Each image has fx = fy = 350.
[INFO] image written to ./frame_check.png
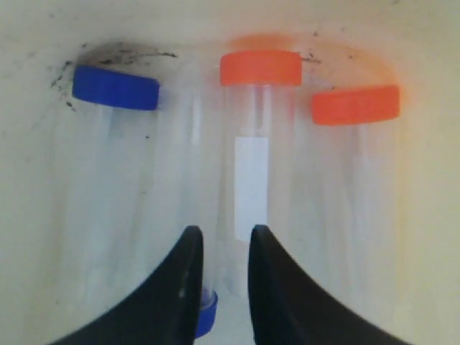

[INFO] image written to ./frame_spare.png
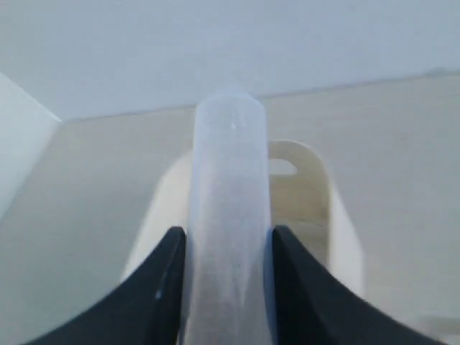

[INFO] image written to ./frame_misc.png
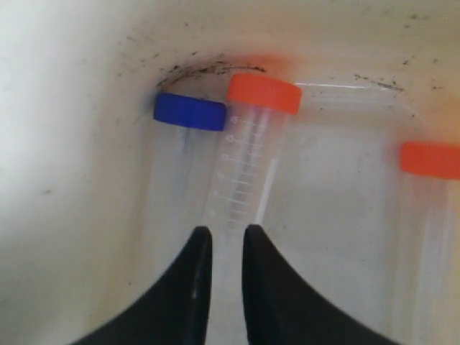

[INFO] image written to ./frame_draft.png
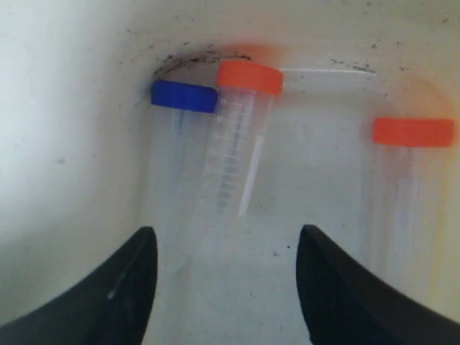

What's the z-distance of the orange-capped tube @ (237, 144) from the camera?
20.4 cm
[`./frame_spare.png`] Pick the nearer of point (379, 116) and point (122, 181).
point (379, 116)
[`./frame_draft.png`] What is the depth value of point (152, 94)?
18.8 cm
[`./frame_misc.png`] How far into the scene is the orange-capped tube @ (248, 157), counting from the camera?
17.9 cm
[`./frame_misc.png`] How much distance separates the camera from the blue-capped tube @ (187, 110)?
16.5 cm
